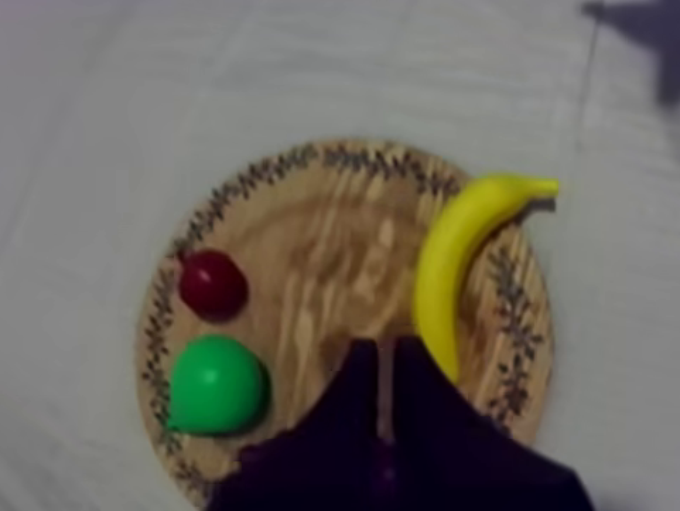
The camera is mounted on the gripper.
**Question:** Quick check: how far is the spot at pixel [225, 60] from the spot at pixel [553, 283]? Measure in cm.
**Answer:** 40.9 cm

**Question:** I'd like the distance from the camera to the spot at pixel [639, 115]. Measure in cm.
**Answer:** 37.8 cm

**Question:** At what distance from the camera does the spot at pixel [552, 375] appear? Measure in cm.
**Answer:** 34.1 cm

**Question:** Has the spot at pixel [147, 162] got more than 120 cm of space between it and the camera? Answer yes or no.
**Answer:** no

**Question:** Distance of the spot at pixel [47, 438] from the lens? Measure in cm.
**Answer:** 46.7 cm

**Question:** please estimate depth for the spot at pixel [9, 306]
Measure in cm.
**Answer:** 54.6 cm

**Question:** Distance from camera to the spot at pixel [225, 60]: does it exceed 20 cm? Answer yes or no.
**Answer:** yes

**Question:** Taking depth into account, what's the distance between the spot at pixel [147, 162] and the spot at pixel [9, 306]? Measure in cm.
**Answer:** 23.8 cm

